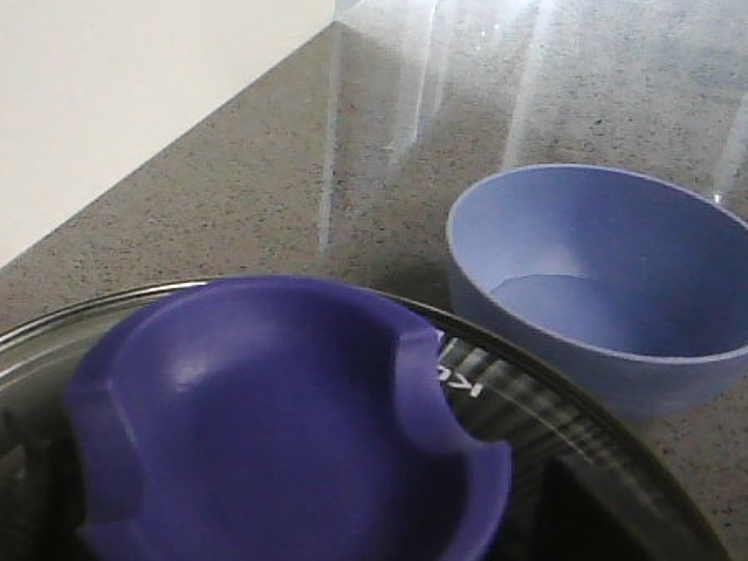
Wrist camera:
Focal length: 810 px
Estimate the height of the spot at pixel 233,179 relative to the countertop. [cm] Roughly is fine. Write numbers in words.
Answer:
zero centimetres
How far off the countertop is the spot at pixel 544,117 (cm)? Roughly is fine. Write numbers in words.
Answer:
zero centimetres
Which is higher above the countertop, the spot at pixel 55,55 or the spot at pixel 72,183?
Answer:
the spot at pixel 55,55
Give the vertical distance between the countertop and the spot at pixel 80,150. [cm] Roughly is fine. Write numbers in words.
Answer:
three centimetres
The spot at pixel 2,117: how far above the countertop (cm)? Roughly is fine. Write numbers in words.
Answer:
eight centimetres
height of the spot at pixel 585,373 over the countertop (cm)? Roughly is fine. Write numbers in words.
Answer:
four centimetres
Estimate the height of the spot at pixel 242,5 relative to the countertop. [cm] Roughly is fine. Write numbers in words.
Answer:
six centimetres
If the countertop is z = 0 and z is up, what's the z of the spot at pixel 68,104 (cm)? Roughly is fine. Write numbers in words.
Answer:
seven centimetres
